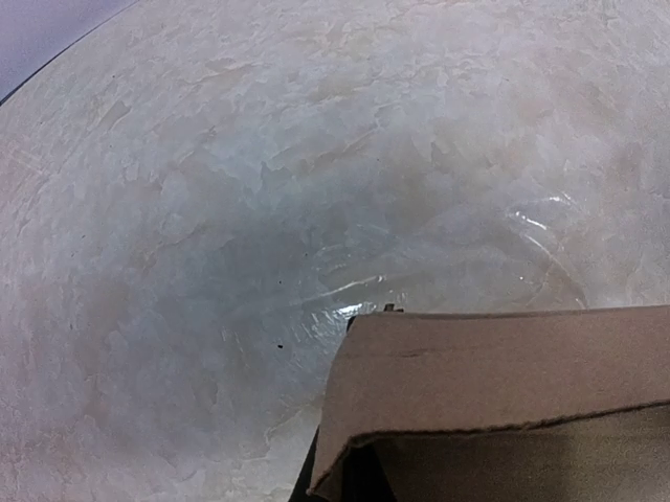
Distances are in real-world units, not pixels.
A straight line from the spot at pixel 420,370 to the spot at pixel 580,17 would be 34 cm long.
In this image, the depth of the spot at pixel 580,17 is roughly 23 cm.
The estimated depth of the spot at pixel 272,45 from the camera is 27 cm.
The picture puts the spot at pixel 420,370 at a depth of 7 cm.
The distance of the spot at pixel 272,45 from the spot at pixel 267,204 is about 14 cm.
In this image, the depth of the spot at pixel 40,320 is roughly 25 cm.
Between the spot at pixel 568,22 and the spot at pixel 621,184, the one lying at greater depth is the spot at pixel 568,22.
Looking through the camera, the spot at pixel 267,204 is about 23 cm away.
